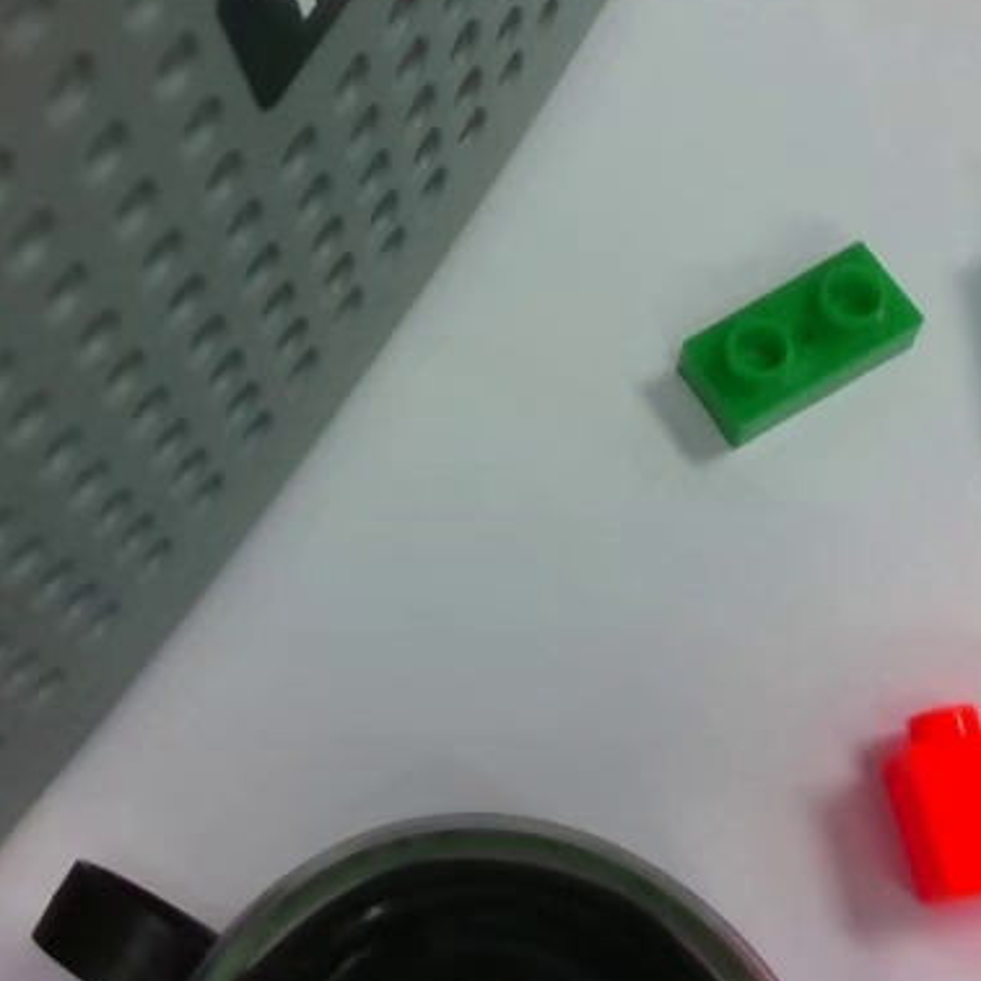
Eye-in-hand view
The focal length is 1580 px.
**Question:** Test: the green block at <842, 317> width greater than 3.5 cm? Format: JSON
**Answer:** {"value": false}

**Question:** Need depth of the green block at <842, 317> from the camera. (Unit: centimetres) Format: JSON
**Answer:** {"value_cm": 22.8}

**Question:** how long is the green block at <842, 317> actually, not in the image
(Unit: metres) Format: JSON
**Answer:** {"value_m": 0.032}

